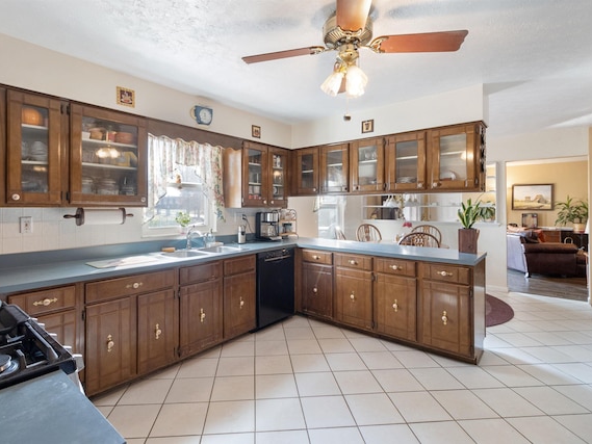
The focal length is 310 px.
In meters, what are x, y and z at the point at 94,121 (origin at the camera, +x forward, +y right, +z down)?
(2.34, -1.58, -0.79)

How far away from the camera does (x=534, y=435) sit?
1.86m

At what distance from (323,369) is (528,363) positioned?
175 centimetres

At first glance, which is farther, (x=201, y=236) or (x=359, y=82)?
(x=201, y=236)

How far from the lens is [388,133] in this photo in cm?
352

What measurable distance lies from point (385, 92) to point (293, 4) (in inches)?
64.9

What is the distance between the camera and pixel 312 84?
2.94 metres

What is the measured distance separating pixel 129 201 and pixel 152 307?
35.3 inches

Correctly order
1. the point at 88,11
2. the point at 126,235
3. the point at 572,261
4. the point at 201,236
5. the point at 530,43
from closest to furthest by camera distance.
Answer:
the point at 88,11 < the point at 530,43 < the point at 126,235 < the point at 201,236 < the point at 572,261

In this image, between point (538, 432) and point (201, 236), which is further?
point (201, 236)

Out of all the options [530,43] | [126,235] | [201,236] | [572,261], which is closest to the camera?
[530,43]

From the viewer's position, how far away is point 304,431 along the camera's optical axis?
184 cm

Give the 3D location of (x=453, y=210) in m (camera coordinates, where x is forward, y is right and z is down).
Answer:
(4.83, 2.38, -0.17)

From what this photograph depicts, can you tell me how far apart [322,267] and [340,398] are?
1547 mm

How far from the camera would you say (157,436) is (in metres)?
1.75

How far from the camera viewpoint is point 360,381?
2381 mm

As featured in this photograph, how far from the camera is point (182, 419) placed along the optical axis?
190cm

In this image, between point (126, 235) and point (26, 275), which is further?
point (126, 235)

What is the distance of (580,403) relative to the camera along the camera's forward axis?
217 cm

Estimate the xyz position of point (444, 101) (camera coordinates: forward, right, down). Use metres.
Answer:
(3.19, 1.49, -1.21)

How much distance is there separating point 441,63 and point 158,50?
2.23m

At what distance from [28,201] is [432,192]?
3.42m

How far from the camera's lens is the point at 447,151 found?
10.4 ft
